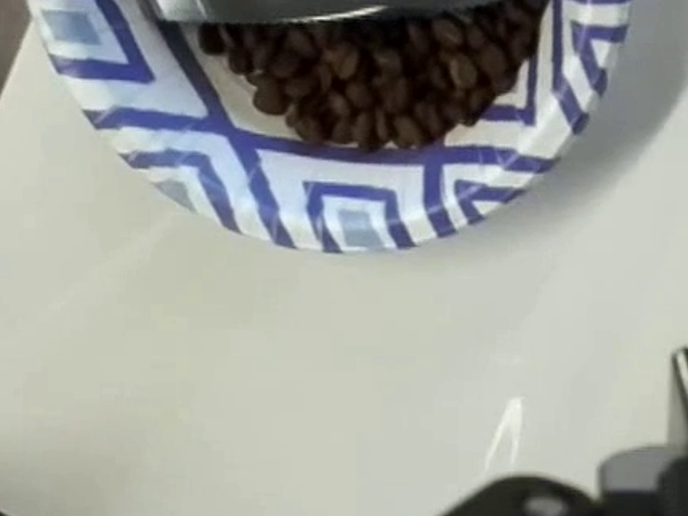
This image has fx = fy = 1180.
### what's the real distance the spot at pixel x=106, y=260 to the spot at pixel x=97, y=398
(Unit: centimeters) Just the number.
5.0

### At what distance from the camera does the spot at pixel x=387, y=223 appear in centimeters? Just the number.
30.8

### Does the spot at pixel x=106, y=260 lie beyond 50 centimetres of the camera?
no

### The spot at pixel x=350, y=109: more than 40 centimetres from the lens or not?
no

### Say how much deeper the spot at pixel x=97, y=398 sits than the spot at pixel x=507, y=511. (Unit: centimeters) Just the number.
28.4

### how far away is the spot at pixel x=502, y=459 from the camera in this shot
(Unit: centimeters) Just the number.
36.9

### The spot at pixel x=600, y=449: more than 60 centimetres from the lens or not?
no

